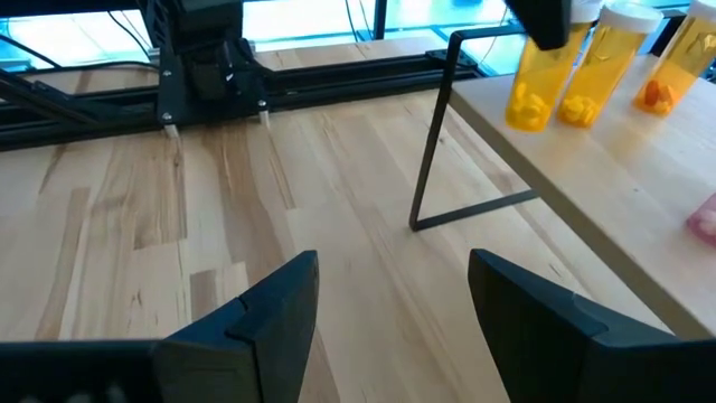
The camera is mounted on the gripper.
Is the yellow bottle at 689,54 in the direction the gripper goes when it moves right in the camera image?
Yes.
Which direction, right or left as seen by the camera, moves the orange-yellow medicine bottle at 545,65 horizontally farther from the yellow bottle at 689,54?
Left.
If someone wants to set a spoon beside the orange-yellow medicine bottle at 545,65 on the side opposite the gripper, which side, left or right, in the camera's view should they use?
Right.
